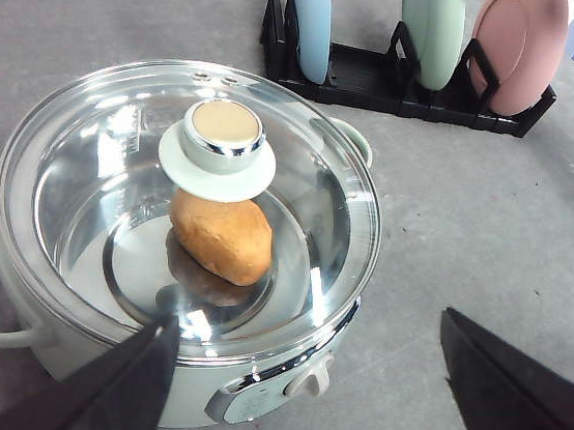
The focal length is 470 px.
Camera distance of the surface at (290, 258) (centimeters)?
Depth: 41.7 cm.
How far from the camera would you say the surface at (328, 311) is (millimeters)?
Looks like 290 mm.
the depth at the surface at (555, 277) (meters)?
I'd say 0.550 m.
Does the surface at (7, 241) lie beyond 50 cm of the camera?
Nope.
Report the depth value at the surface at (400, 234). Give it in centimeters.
It's roughly 52.8 cm from the lens.
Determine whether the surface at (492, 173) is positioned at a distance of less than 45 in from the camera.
Yep.
